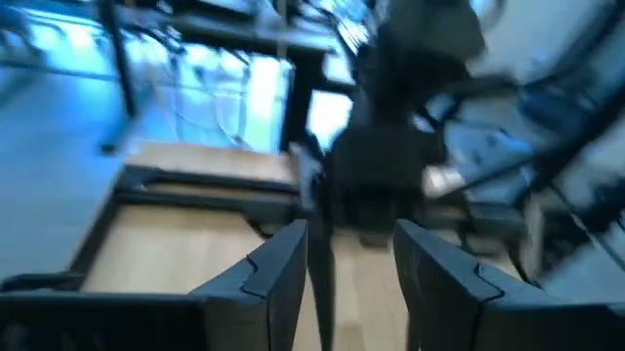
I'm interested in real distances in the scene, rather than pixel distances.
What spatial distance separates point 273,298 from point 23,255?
1.82 metres

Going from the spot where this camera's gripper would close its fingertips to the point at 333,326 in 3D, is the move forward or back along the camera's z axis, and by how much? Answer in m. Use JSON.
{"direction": "forward", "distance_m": 0.099}

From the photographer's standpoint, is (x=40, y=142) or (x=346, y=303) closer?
(x=346, y=303)

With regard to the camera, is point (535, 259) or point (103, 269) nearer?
point (103, 269)

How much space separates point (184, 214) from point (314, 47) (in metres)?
0.56

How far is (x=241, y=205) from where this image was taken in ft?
1.88

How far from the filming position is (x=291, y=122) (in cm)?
100.2

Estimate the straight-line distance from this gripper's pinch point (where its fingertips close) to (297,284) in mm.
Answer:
27

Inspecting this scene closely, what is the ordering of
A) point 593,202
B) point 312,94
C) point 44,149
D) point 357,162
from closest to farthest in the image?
point 357,162 → point 593,202 → point 312,94 → point 44,149

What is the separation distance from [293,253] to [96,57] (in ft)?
11.15

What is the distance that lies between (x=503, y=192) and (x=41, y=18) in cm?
345.1

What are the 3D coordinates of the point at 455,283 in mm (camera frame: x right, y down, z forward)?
(28, 21, 64)

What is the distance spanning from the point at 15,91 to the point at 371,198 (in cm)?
297.2

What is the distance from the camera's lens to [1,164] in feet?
5.55

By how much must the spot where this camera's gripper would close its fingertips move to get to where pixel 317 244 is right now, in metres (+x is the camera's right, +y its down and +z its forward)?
(-0.008, 0.026, 0.110)

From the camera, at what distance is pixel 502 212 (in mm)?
616

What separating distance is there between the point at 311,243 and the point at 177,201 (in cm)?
40.5

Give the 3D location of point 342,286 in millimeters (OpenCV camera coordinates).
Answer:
(43, 173, 507)

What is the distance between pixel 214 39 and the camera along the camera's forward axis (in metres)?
0.85

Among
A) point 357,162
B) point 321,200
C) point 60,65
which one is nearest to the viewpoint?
point 357,162

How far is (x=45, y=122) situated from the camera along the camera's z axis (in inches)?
79.45

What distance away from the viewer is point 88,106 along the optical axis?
87.72 inches

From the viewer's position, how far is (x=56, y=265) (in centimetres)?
133.8

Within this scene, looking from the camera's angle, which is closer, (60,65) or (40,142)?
(40,142)

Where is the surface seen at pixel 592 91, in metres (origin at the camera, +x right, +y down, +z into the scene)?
(0.437, -0.139, 0.494)

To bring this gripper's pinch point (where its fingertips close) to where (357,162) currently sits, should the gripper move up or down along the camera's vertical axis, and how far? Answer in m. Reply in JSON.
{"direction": "up", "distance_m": 0.029}

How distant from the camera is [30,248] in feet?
4.52
